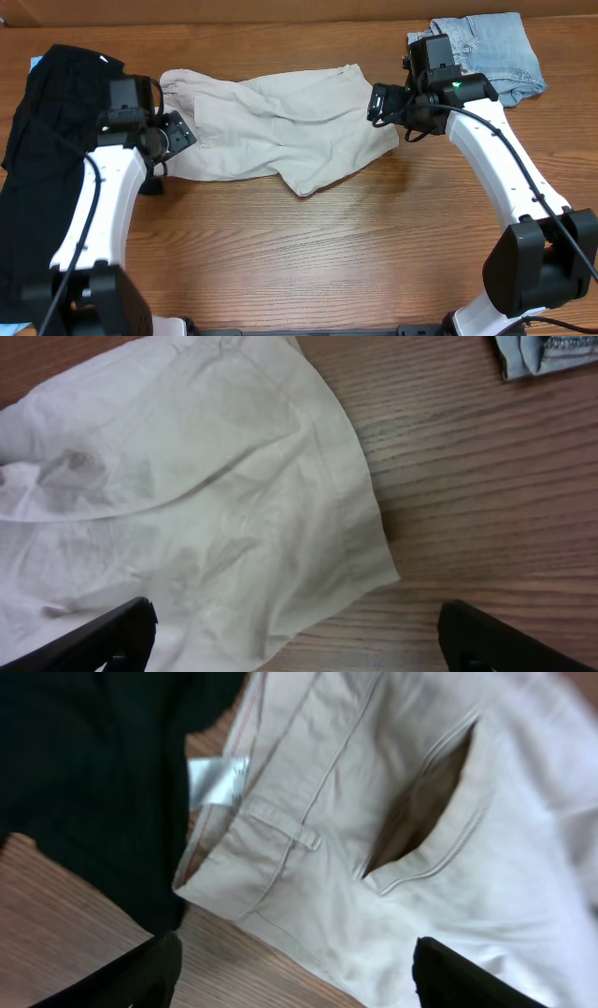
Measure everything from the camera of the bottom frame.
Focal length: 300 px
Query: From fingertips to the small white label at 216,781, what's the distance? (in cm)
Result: Roughly 15.1 centimetres.
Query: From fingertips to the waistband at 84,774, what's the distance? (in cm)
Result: Roughly 17.8 centimetres.
